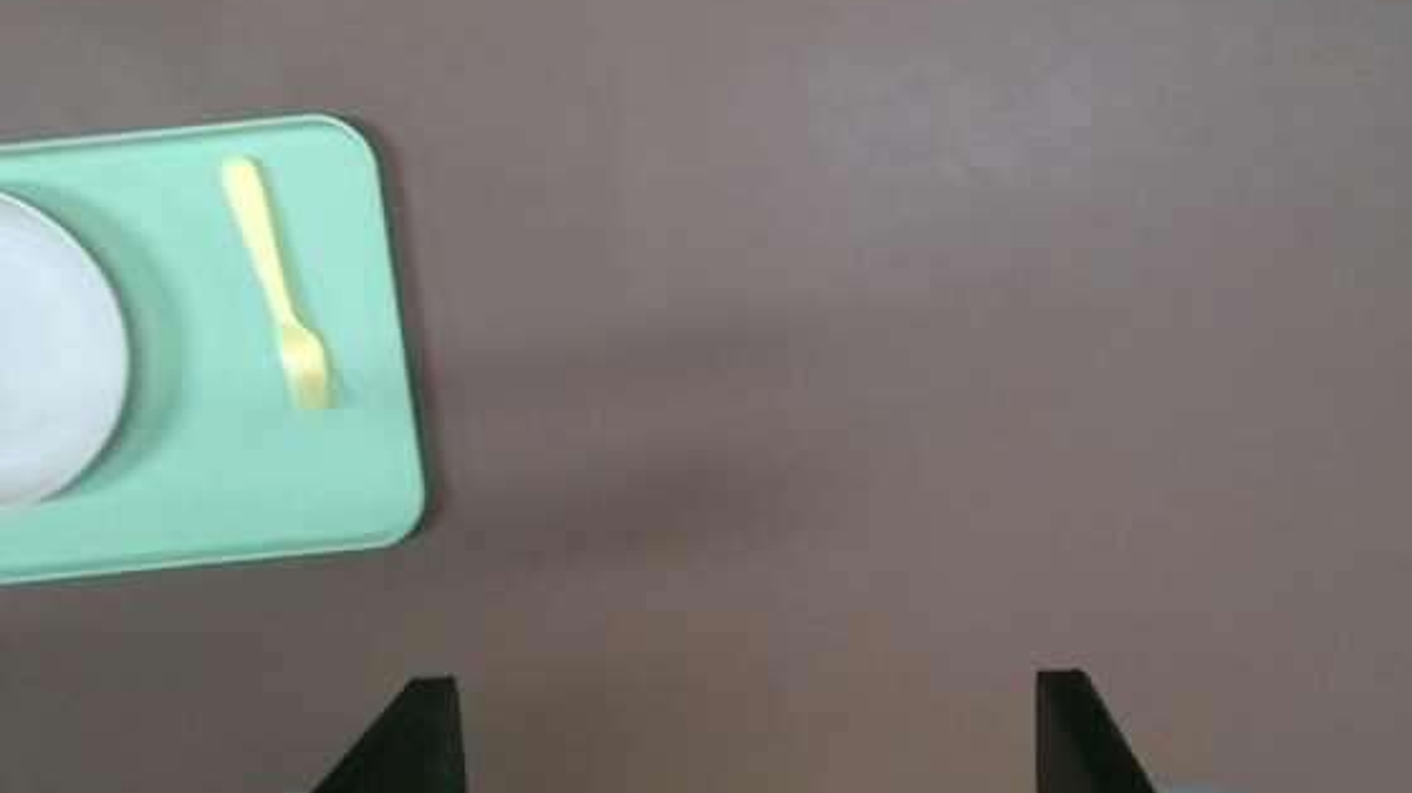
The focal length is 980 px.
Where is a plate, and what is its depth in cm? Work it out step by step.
Pixel: (46, 385)
Opposite edges: (65, 231), (65, 486)
Size in the image = 486 - 231 = 255 px
Physical size ~ 15.7 cm
Depth = focal length * physical size / size in the image = 980 * 15.7 / 255 = 60.3 cm
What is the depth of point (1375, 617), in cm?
62.5
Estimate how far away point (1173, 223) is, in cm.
59.3
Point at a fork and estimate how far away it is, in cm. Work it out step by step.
Pixel: (274, 286)
Opposite edges: (238, 158), (320, 410)
Size in the image = sqrt((320 - 238)**2 + (410 - 158)**2) = 265 px
Physical size ~ 15.9 cm
Depth = focal length * physical size / size in the image = 980 * 15.9 / 265 = 58.8 cm
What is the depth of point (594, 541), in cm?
61.8
